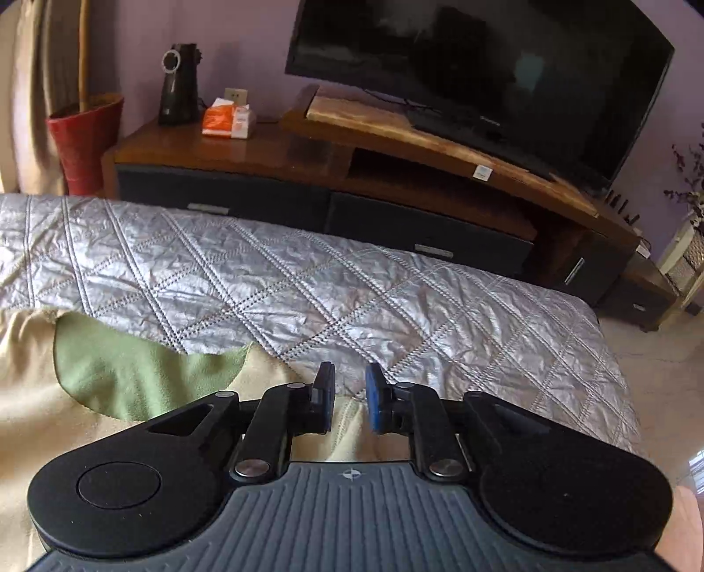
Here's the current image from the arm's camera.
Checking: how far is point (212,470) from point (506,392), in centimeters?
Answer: ~23.0 cm
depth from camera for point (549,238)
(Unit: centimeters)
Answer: 89.4 cm.
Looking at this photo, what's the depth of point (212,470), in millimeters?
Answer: 54 mm from the camera.
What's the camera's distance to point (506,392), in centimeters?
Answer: The camera is 22.6 cm from point (506,392).
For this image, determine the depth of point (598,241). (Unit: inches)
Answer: Roughly 31.3 in from the viewpoint.
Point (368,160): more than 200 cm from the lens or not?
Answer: No
